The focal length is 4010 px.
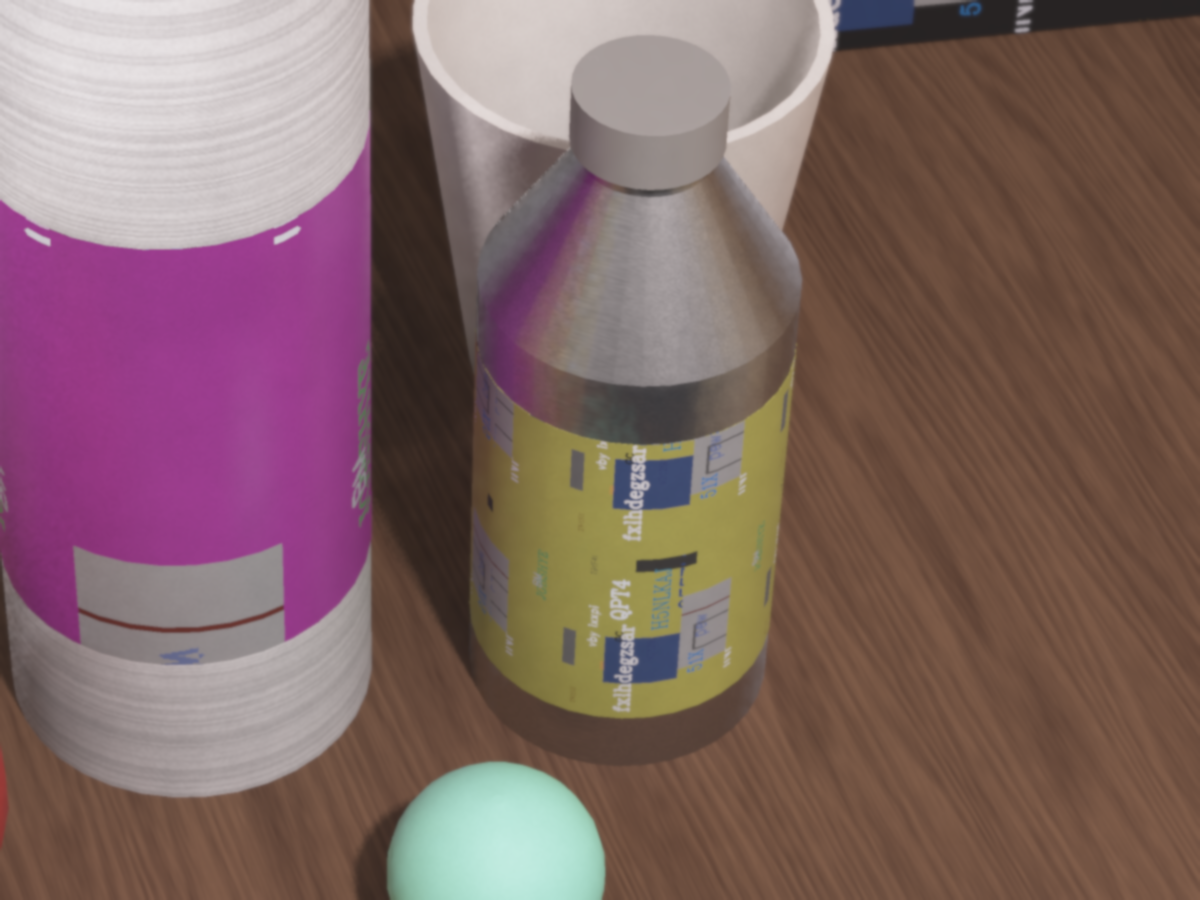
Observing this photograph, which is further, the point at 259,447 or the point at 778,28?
the point at 778,28

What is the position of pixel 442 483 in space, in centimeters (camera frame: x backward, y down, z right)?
(-89.5, 0.7, -3.5)

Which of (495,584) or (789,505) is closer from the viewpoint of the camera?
(495,584)

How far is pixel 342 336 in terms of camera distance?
763 mm

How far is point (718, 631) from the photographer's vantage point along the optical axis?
81.7 centimetres

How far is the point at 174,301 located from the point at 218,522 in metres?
0.06

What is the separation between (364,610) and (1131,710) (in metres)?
0.17

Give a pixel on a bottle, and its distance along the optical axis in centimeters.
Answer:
[631, 423], 76.8 centimeters

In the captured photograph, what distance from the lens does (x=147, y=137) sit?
0.70 metres

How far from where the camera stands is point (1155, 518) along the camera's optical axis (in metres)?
0.90

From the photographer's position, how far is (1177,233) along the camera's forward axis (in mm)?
965

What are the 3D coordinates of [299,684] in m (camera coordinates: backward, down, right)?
(-0.815, 0.048, -0.061)

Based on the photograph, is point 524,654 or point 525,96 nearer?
point 524,654

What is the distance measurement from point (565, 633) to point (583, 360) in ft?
0.24

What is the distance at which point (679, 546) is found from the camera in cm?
79.3

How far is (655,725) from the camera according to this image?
82.9 cm

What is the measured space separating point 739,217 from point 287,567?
114mm

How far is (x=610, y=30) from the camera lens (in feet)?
2.98
